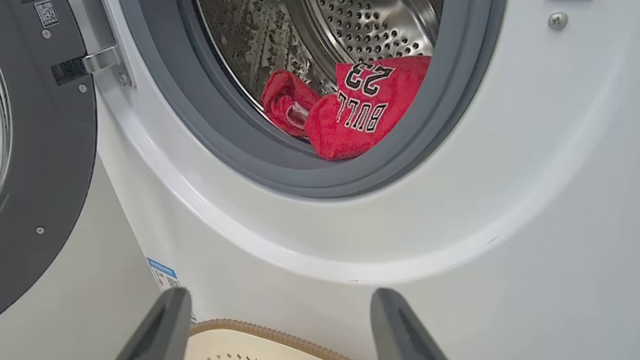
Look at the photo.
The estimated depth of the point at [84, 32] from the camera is 0.42 metres.
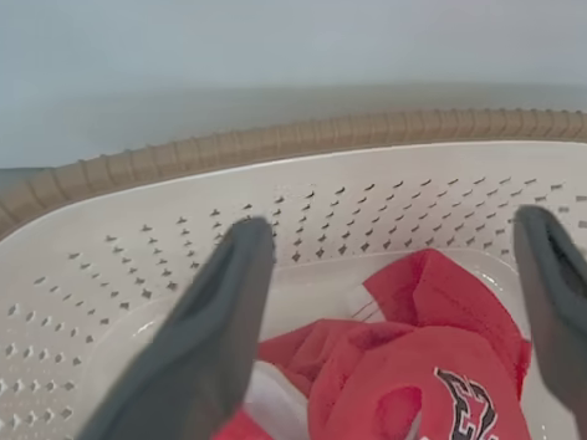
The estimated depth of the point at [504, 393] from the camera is 0.22 metres.
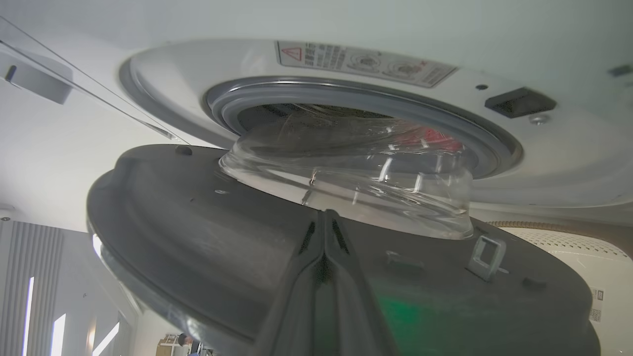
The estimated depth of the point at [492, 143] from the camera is 0.14 metres.
